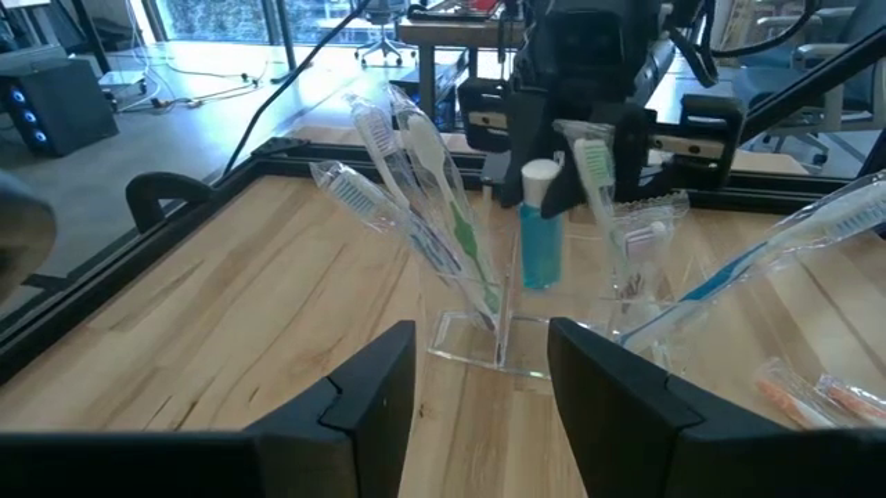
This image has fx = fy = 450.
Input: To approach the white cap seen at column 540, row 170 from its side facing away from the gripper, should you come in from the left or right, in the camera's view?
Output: right
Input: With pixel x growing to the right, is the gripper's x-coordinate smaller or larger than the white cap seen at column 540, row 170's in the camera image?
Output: smaller
